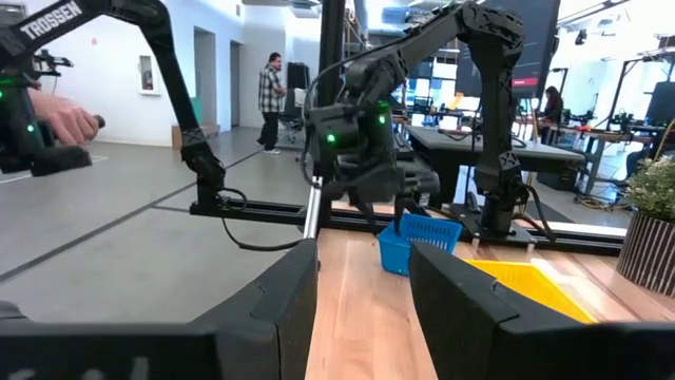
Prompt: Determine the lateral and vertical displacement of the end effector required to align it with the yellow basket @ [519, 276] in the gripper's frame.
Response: To center the yellow basket @ [519, 276] on the tool axis, the gripper moves 8.9 inches to the right and 7.9 inches down.

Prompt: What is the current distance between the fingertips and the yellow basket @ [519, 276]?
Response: The gap between the jaw tips and the yellow basket is about 16.1 inches.

